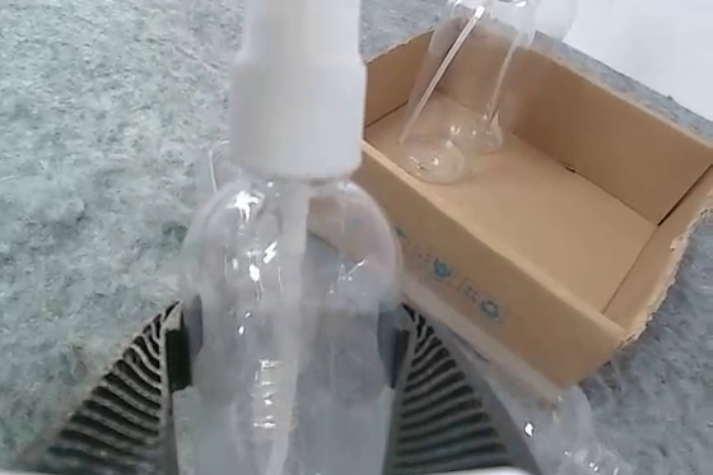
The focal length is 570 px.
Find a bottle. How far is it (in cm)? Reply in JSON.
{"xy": [451, 126], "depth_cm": 30.8}
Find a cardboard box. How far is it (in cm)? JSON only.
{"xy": [544, 256], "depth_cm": 28.4}
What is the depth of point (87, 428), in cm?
8.4
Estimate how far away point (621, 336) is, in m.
0.190
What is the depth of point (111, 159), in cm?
27.2
